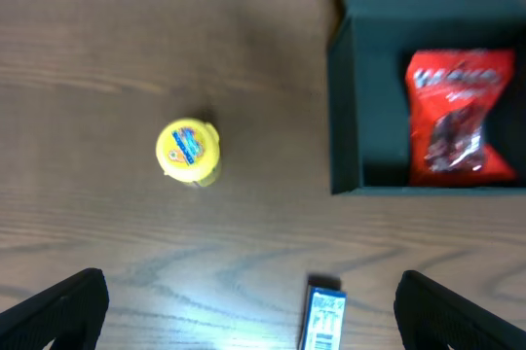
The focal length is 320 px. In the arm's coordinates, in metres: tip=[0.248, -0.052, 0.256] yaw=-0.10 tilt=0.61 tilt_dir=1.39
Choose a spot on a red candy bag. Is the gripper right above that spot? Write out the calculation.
Red candy bag: pixel (457, 79)
Spot straight below the gripper: (233, 241)
Offset right in the picture ≈ 0.242 m
Offset up in the picture ≈ 0.179 m
Picture right, in the arm's axes = (cos(yaw), sin(yaw)) = (cos(-0.10), sin(-0.10)) = (0.995, -0.100)
Picture up, in the arm's axes = (-sin(yaw), cos(yaw)) = (0.100, 0.995)
Move = offset right · picture right + offset up · picture up = 0.242 · (0.995, -0.100) + 0.179 · (0.100, 0.995) = (0.259, 0.154) m
New position = tip + move = (0.248, -0.052) + (0.259, 0.154) = (0.507, 0.102) m
Length of the move = √(0.259² + 0.154²) = 0.301 m
Lined up (within 0.02 m)? 0.301 ≥ 0.02, so no
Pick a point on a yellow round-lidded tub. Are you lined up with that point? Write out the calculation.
Yellow round-lidded tub: pixel (186, 146)
Spot straight below the gripper: (233, 241)
Offset right in the picture ≈ -0.044 m
Offset up in the picture ≈ 0.086 m
Picture right, in the arm's axes = (cos(yaw), sin(yaw)) = (cos(-0.10), sin(-0.10)) = (0.995, -0.100)
Picture up, in the arm's axes = (-sin(yaw), cos(yaw)) = (0.100, 0.995)
Move = offset right · picture right + offset up · picture up = -0.044 · (0.995, -0.100) + 0.086 · (0.100, 0.995) = (-0.035, 0.090) m
New position = tip + move = (0.248, -0.052) + (-0.035, 0.090) = (0.213, 0.038) m
Length of the move = √((-0.035)² + 0.090²) = 0.097 m
Lined up (within 0.02 m)? 0.097 ≥ 0.02, so no
